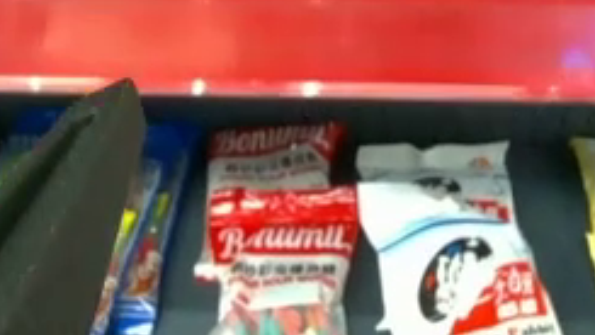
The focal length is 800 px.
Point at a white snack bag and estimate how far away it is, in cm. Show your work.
Location: (474, 328)
Endpoints: (383, 305), (533, 265)
Size in pixels = sqrt((533 - 383)^2 + (305 - 265)^2) = 155 px
Actual size: about 11.1 cm
Distance from the camera = focal length * actual size / size in pixels = 800 * 11.1 / 155 = 57.3 cm
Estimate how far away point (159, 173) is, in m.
0.657
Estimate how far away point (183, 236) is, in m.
0.643
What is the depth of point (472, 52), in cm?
27.0
